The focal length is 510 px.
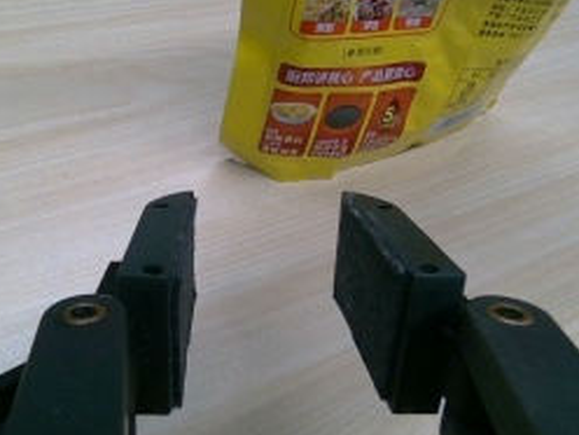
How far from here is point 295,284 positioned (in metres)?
0.17

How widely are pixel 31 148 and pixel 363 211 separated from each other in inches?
5.11

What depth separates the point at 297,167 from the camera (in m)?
0.19

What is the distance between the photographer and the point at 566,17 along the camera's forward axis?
330 millimetres

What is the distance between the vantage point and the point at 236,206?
0.586 ft

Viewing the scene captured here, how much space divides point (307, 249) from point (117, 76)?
10.9cm

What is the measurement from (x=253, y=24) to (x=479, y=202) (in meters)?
0.12

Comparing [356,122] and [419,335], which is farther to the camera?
[356,122]

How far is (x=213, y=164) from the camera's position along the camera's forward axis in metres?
0.19

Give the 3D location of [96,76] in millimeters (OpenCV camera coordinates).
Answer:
(-80, -59, 203)

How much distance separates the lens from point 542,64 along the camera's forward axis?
0.29 m

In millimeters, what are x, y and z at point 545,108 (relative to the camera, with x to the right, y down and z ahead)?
(123, -53, 263)

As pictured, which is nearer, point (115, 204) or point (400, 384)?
point (400, 384)

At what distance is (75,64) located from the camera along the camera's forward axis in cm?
20.5

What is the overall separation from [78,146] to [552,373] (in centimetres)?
16.4

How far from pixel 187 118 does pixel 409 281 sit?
0.468 ft

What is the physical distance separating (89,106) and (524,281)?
6.87 inches

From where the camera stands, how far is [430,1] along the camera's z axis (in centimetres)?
15.9

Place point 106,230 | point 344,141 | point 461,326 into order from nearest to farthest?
point 461,326 < point 106,230 < point 344,141

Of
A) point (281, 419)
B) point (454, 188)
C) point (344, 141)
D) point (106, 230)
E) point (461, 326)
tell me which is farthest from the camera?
point (454, 188)

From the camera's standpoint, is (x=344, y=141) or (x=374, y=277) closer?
(x=374, y=277)

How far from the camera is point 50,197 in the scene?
16.2 cm

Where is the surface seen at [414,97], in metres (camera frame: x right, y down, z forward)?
(0.042, -0.041, 0.181)
